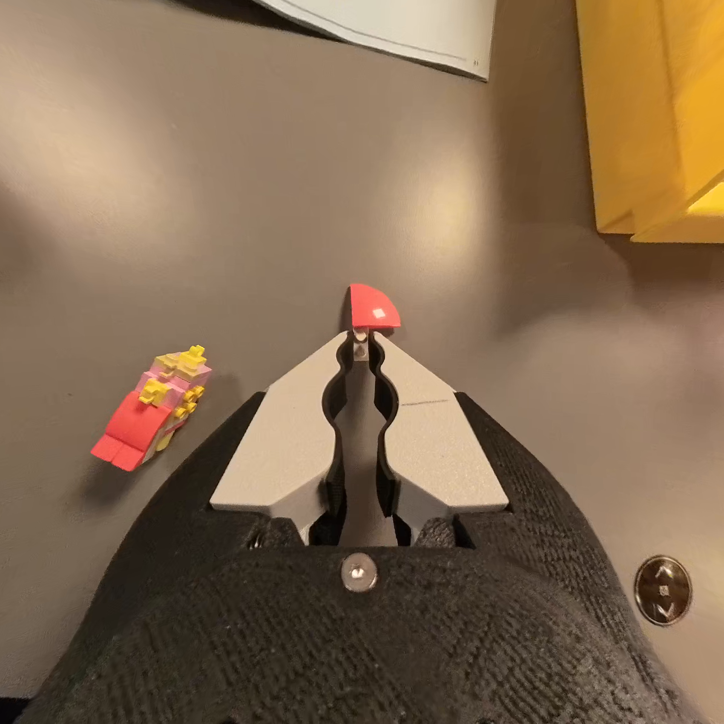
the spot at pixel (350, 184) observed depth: 16.3 cm.
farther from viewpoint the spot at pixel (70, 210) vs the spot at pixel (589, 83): The spot at pixel (589, 83).
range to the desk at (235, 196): 15.4 cm.
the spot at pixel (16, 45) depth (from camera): 14.7 cm.
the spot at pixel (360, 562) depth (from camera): 5.2 cm.
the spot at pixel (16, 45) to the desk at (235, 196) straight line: 12.4 cm.
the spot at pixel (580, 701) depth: 3.8 cm.
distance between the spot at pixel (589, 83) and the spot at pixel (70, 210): 28.8 cm.
